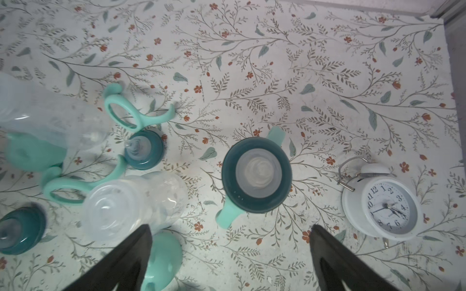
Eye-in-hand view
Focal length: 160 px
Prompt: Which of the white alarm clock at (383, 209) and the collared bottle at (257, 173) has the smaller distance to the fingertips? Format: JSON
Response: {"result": "collared bottle"}

